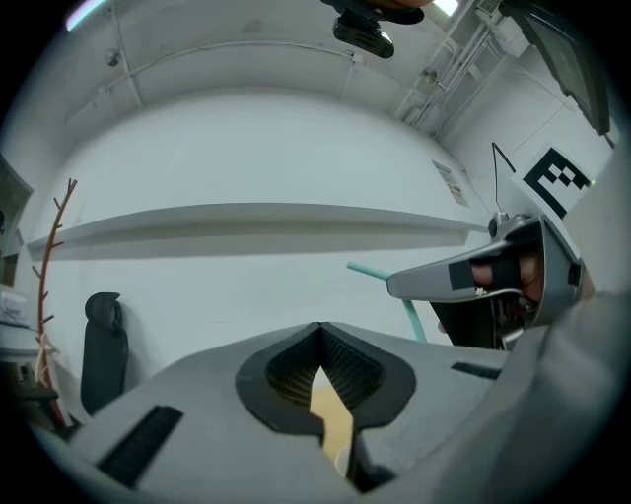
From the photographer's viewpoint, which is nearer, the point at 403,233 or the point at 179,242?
the point at 179,242

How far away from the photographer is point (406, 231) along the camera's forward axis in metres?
0.910

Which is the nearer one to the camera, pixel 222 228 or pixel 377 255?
pixel 222 228

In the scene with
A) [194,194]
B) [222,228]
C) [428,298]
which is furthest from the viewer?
[222,228]

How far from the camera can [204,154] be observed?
22.47 inches

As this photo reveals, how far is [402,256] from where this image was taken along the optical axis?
2.724ft

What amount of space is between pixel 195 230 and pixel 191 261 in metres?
0.152

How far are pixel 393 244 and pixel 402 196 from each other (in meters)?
0.295

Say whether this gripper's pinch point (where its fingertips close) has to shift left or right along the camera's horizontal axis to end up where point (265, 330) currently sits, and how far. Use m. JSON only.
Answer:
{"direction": "left", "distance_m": 0.208}

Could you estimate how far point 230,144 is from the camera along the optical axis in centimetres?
62.8

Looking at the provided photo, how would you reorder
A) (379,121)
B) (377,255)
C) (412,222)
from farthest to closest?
(379,121) → (412,222) → (377,255)

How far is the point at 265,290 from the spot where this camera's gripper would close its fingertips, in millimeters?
541

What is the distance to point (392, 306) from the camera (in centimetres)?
69.8

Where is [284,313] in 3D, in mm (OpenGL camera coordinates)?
(-130, -261, -577)

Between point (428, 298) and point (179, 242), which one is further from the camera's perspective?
point (179, 242)

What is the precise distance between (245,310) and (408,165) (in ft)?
4.645

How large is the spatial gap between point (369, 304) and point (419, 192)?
817mm

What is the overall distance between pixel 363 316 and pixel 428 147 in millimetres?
2096

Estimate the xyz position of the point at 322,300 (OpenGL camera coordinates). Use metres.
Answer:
(0.030, -0.223, -0.633)

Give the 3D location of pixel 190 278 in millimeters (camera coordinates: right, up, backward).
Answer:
(-540, -121, -526)

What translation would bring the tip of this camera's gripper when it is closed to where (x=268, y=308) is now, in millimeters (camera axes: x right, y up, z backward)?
(-201, -186, -460)

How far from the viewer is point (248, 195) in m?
0.544

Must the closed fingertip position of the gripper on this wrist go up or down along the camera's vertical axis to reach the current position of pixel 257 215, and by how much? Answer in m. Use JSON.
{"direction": "up", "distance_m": 0.208}

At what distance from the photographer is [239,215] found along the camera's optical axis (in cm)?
59.4

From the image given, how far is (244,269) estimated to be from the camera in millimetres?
600

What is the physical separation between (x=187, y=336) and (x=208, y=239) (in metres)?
0.431

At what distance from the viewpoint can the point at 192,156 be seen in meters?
0.552
